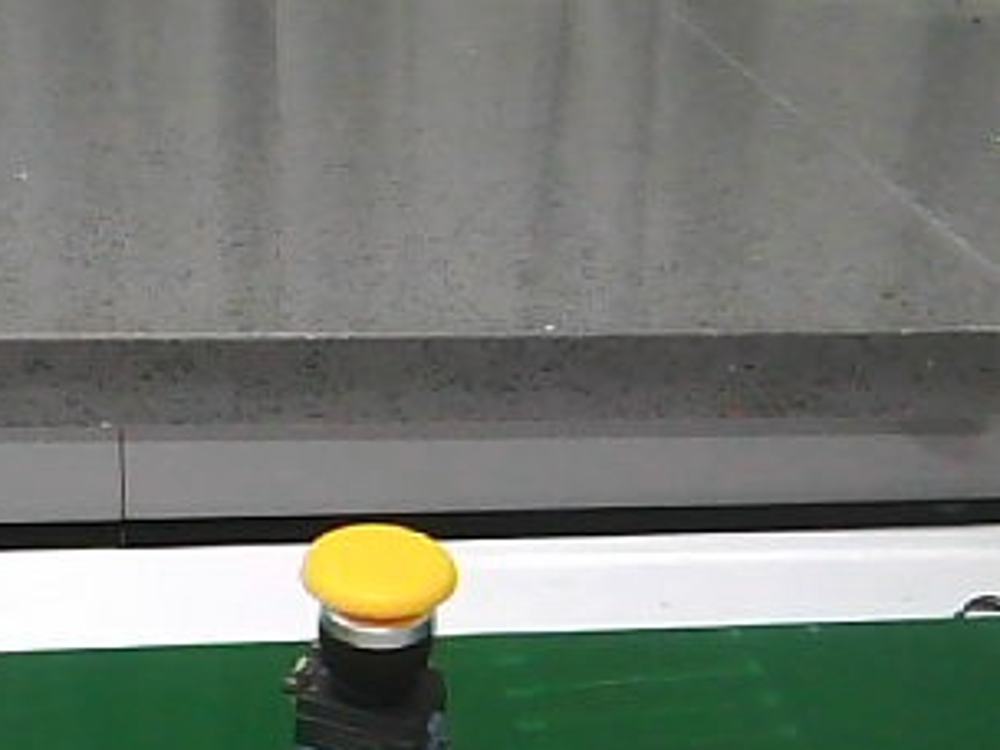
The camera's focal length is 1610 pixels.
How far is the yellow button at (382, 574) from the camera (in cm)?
39.5
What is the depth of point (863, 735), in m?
0.458
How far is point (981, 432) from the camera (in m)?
0.687
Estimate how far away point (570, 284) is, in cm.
67.6
